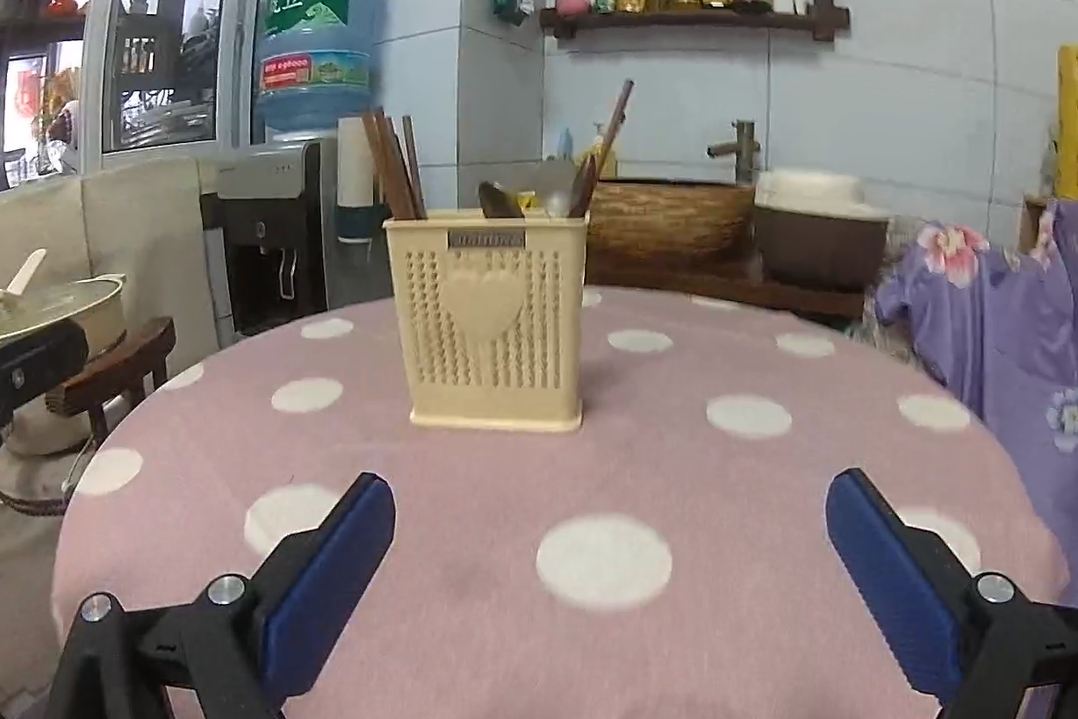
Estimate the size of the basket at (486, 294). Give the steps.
Real size ≈ 13.0 cm
Edges: (399, 318), (580, 322)
Apparent size = sqrt((580 - 399)^2 + (322 - 318)^2) = 181 px
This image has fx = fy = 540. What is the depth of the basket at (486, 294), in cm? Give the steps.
Distance = focal length * real size / apparent size = 540 * 13.0 / 181 = 38.8 cm
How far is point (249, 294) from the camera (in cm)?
99.7
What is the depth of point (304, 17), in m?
0.808
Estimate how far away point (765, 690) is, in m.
0.178
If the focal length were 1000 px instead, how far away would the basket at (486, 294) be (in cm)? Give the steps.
Distance = focal length * real size / apparent size = 1000 * 13.0 / 181 = 71.8 cm
